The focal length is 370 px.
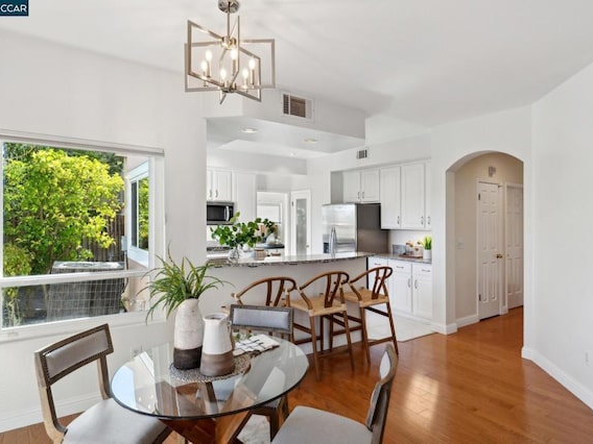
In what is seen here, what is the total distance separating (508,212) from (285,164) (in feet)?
13.0

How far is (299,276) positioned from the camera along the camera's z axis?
379 cm

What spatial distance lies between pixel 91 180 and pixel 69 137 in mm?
377

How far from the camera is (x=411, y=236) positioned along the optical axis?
6045 mm

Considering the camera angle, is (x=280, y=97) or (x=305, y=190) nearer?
(x=280, y=97)

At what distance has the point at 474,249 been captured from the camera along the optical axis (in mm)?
5180

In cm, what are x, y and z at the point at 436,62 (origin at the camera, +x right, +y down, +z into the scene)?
(112, -127, 291)

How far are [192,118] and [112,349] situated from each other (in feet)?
6.58

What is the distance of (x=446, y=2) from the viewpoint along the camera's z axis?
6.96 ft

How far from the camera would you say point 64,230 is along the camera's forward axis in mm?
2808

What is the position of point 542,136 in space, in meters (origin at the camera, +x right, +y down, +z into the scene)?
(2.48, -0.87, 3.69)

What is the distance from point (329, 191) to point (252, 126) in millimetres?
3538

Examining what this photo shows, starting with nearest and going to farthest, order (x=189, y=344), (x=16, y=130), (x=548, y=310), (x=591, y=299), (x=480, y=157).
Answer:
(x=189, y=344)
(x=16, y=130)
(x=591, y=299)
(x=548, y=310)
(x=480, y=157)

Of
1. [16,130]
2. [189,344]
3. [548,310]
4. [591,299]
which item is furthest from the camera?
[548,310]

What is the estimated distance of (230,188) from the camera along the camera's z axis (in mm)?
6601

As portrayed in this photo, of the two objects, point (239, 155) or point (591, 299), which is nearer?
point (591, 299)

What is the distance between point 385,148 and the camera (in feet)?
19.2

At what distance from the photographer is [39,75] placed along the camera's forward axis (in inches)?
101

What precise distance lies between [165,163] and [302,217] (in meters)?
4.63

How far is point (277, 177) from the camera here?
755 centimetres

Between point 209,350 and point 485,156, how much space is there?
5.07 meters

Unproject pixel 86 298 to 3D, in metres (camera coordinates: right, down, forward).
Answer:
(-1.63, 0.59, 2.84)

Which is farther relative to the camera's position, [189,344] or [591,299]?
[591,299]
